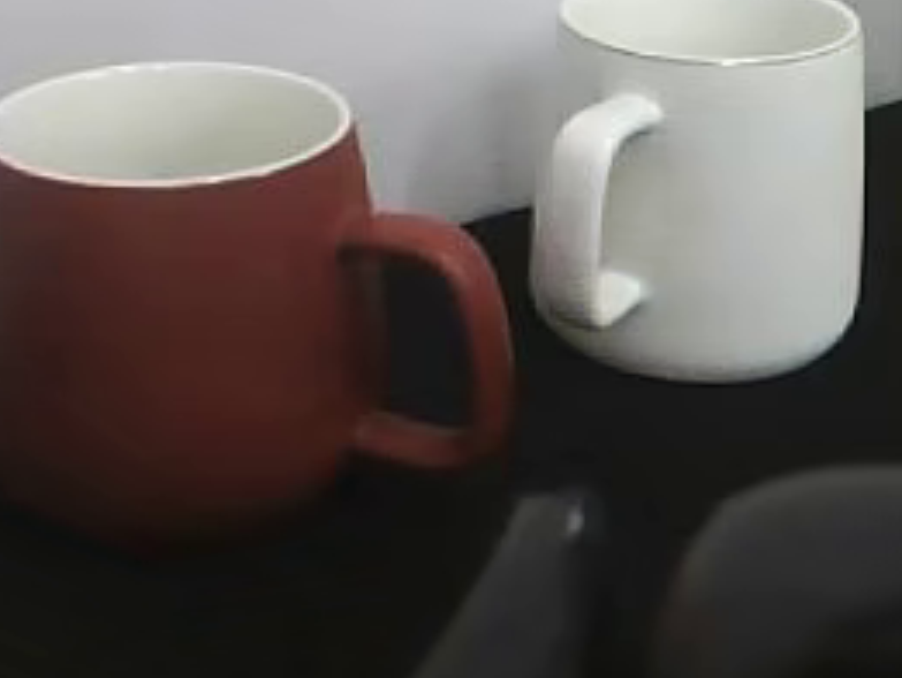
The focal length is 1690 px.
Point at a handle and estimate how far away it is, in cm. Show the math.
Pixel: (585, 292)
Edges: (582, 326), (604, 103)
Size in the image = √((604 − 582)² + (326 − 103)²) = 224 px
True size ≈ 5.5 cm
Distance from the camera = focal length × true size ÷ size in the image = 1690 × 5.5 ÷ 224 = 41.5 cm
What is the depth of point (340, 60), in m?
0.474
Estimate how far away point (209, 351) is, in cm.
34.1
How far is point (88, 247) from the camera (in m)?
0.333
